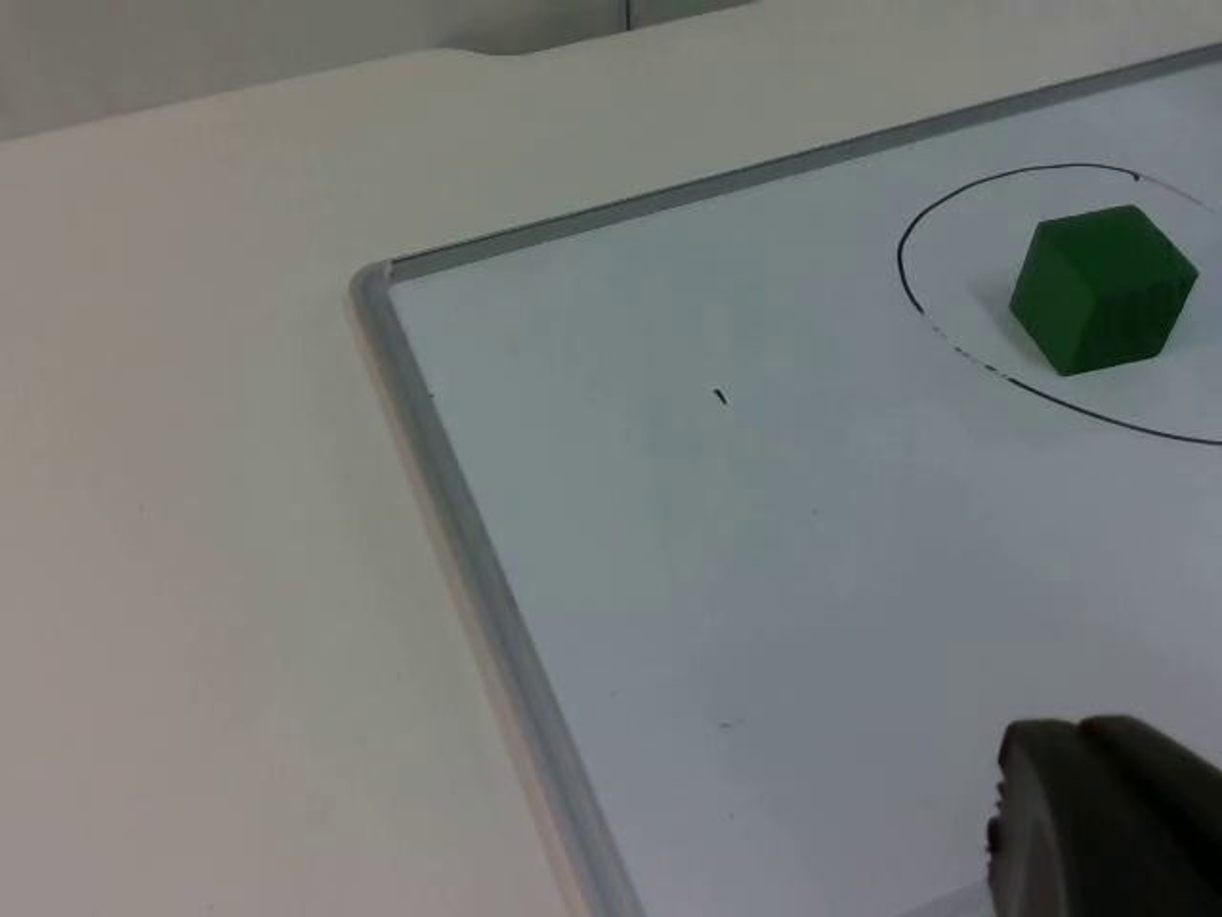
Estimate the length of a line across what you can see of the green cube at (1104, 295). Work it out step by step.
Real size ≈ 6.8 cm
Endpoints: (1086, 212), (1120, 363)
Apparent size = √((1120 - 1086)² + (363 - 212)²) = 155 px
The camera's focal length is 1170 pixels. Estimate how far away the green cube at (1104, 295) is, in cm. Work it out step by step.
Distance from the camera = focal length × real size / apparent size = 1170 × 6.8 / 155 = 51.3 cm
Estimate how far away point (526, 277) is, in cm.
58.3
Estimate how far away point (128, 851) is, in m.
0.391
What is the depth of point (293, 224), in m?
0.618
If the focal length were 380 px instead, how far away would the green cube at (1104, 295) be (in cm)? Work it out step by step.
Distance from the camera = focal length × real size / apparent size = 380 × 6.8 / 155 = 16.7 cm
